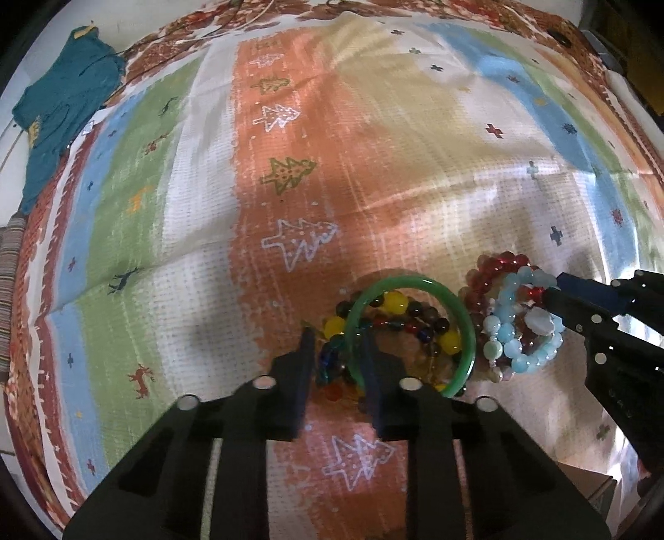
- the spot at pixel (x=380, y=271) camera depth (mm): 148
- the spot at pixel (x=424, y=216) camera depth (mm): 147
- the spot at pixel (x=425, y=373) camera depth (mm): 130
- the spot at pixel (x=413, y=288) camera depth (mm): 141
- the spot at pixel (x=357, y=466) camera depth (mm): 114
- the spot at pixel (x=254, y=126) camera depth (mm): 191
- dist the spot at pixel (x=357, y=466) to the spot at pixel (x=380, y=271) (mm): 116
